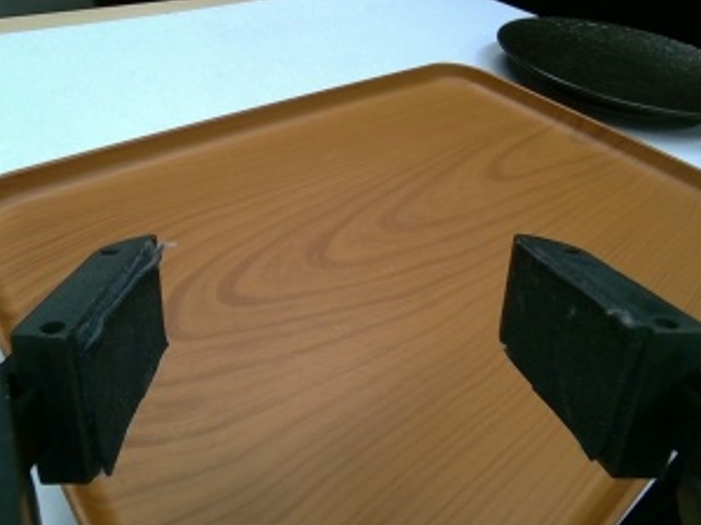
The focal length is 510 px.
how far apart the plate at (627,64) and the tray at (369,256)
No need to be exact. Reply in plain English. Roughly 38 cm in a straight line.
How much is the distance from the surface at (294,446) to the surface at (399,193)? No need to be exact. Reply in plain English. I'd say 16 cm.
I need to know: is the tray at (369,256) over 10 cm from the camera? Yes
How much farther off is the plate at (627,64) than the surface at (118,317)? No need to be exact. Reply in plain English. 41 cm, approximately.
